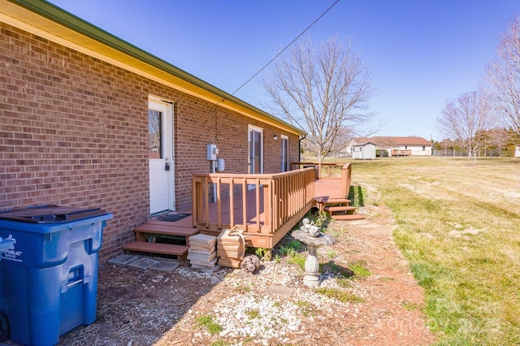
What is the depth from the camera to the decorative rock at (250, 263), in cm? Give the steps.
Edges: (240, 263), (260, 263)
Physical size parallel to the image plane ≈ 27.2 cm
Size in pixels = 260 - 240 = 20 px
Focal length ≈ 300 px
Distance from the camera = focal length * physical size / size in pixels = 300 * 27.2 / 20 = 408.0 cm
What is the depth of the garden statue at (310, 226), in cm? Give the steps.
Edges: (302, 222), (320, 233)
Physical size parallel to the image plane ≈ 28.4 cm
Size in pixels = sqrt((320 - 302)^2 + (233 - 222)^2) = 21 px
Distance from the camera = focal length * physical size / size in pixels = 300 * 28.4 / 21 = 405.7 cm
